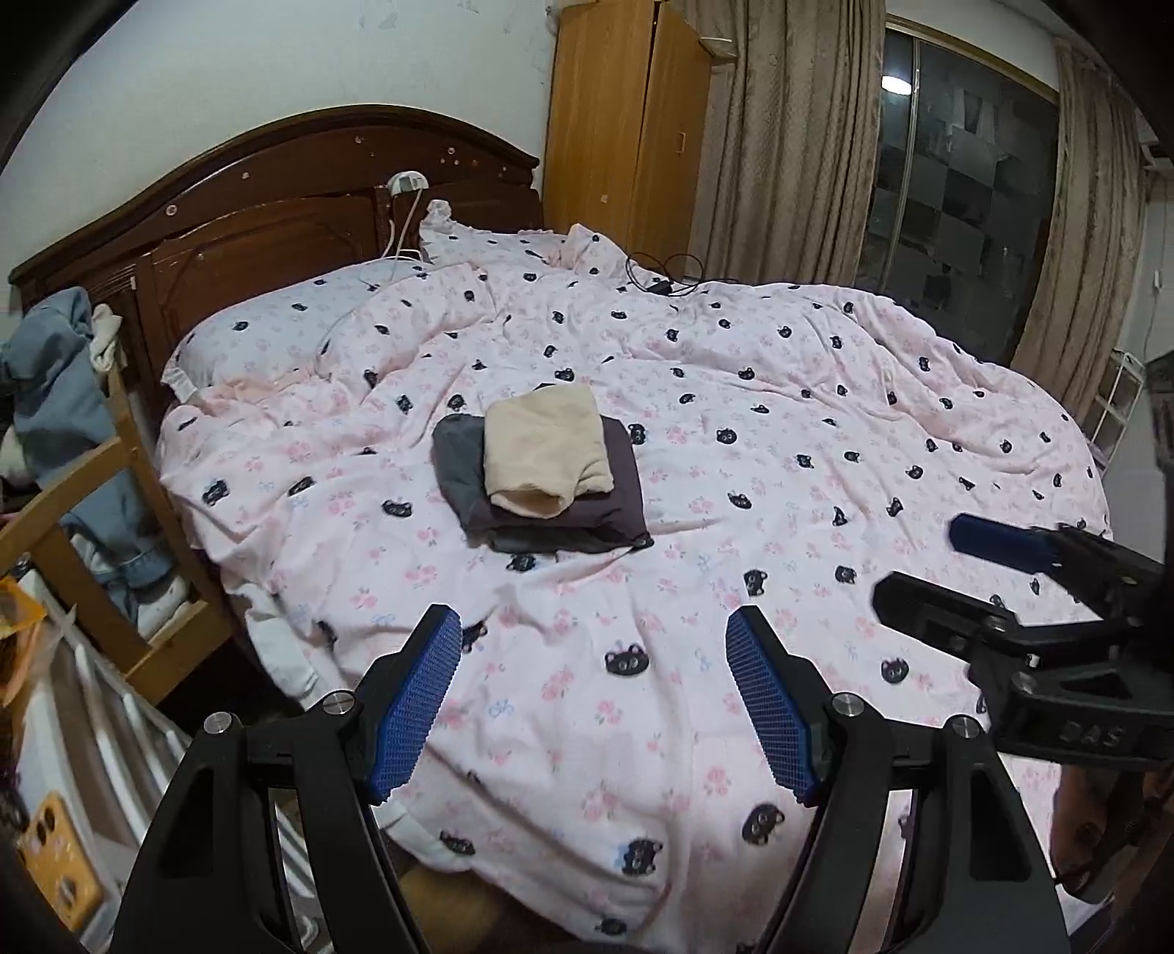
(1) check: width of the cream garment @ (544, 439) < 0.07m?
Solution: no
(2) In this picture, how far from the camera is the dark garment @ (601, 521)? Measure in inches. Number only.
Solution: 15.8
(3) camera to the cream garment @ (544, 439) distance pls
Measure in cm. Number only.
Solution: 42.3
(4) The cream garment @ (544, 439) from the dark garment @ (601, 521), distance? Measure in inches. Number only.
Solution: 3.8
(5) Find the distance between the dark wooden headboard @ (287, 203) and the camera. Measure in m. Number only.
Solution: 0.726
